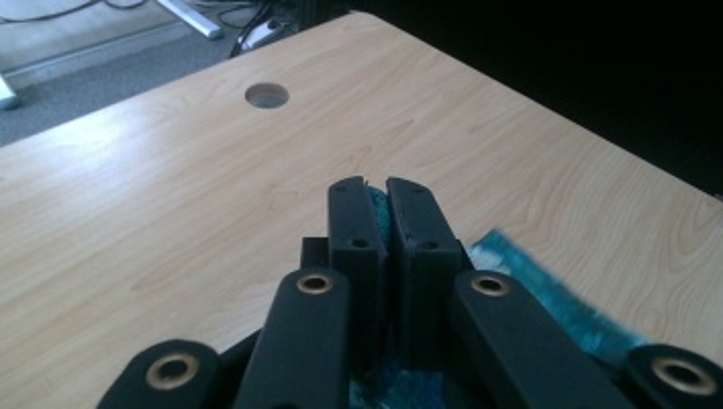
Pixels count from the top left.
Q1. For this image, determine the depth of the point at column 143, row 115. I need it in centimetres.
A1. 44 cm

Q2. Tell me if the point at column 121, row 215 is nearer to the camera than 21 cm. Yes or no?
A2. No

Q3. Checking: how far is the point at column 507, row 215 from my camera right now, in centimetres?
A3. 42 cm

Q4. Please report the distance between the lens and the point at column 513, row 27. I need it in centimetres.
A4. 114 cm

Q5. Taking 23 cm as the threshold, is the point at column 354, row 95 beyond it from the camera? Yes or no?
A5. Yes

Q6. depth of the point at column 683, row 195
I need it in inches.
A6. 19 in

